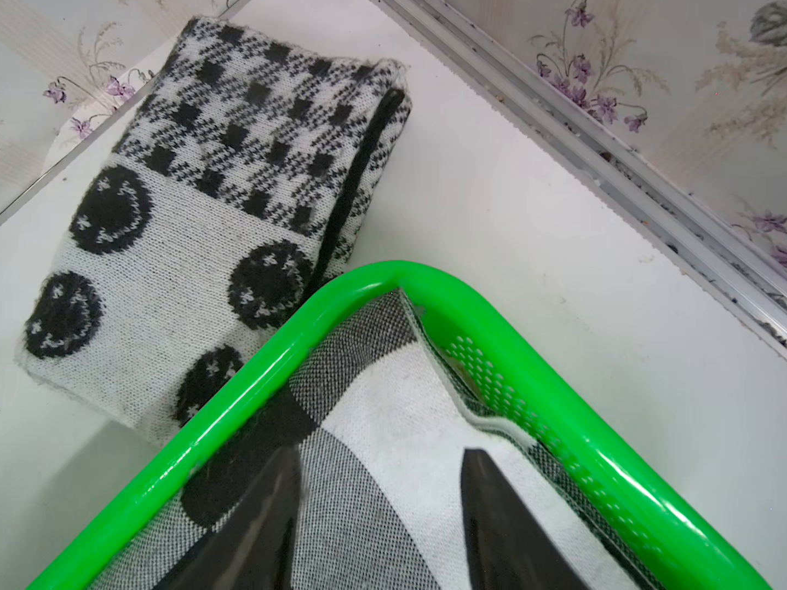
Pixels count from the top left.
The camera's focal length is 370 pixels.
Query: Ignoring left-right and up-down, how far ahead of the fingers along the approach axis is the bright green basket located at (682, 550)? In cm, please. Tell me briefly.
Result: Something like 2.6 cm.
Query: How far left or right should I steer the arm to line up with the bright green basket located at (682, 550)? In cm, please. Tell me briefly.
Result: Close to 12.9 cm to the right.
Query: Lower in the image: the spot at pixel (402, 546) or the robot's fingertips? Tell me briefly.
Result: In the image, the spot at pixel (402, 546) appears lower than the robot's fingertips.
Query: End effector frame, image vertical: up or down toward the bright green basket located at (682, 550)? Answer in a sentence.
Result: Go down to aim at the bright green basket located at (682, 550).
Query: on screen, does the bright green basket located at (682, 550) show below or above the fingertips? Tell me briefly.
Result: In the photo, the bright green basket located at (682, 550) is below the fingertips.
